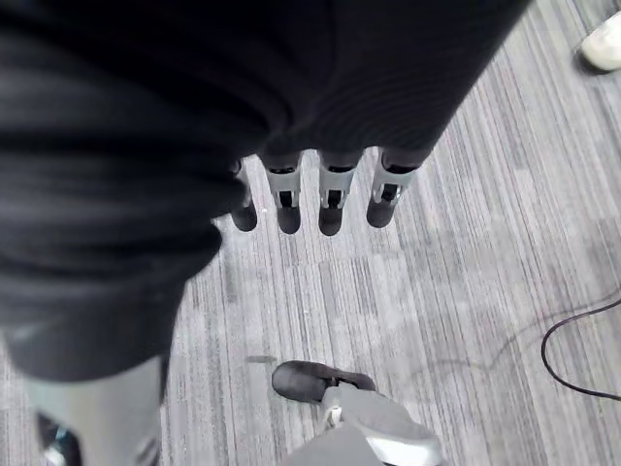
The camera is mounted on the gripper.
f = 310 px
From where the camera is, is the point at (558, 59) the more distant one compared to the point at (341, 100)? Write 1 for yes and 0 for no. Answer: 1
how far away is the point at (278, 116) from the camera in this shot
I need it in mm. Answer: about 68 mm
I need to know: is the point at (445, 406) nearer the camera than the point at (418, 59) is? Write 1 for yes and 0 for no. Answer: 0
